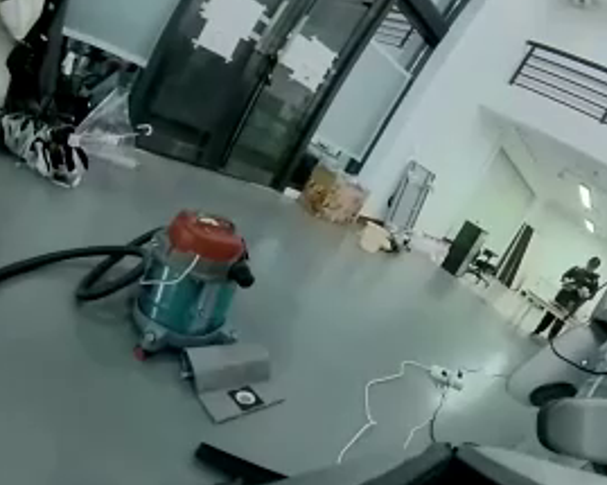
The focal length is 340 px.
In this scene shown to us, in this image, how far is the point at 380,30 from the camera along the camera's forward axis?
12.156 ft

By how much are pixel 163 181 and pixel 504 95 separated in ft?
14.71

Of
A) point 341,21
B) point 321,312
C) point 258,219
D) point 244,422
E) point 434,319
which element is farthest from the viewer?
point 341,21

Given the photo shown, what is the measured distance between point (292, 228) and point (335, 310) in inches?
48.18

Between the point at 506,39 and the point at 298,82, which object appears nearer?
the point at 298,82

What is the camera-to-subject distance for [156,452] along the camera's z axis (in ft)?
2.75

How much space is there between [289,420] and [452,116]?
4.57 meters

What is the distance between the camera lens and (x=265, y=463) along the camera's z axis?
2.980 ft

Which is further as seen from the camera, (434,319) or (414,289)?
(414,289)

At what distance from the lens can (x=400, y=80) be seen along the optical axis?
410.4cm

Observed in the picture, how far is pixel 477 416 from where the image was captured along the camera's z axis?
1437 millimetres

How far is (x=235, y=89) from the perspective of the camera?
3233mm

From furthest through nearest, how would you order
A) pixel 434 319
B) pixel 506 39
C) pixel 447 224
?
1. pixel 447 224
2. pixel 506 39
3. pixel 434 319

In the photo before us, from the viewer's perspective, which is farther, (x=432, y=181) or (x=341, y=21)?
(x=432, y=181)

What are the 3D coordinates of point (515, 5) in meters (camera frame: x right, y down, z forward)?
(2.618, -3.524, 3.726)

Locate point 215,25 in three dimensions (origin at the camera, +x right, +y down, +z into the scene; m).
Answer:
(-0.841, -1.785, 2.827)

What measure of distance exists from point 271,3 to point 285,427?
3.28 metres

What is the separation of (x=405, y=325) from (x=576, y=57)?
4.64 m

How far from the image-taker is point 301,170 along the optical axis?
13.609ft

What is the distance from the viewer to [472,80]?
4.18 meters

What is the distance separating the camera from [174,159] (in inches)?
130.06

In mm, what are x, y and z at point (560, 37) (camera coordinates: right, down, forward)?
(3546, -3372, 3832)

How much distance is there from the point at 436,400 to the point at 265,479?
1005 millimetres
